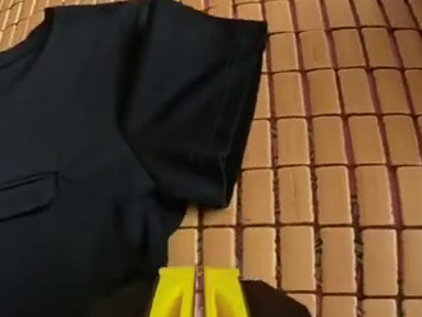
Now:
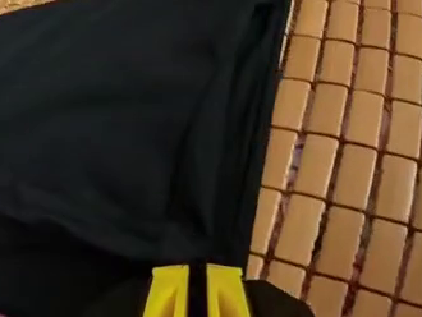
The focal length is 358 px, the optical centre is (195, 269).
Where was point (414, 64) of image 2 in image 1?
[388, 310]
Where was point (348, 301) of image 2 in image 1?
out of view
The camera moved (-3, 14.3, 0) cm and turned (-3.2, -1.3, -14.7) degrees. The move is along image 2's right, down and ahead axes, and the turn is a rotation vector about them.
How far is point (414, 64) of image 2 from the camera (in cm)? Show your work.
Match in image 1: (388, 310)
Lens distortion: too large to triangulate
Depth by eye ≈ 15.2 cm
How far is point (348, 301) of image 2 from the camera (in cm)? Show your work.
Match in image 1: out of view, so can't triangulate
Depth by eye ≈ 14.7 cm
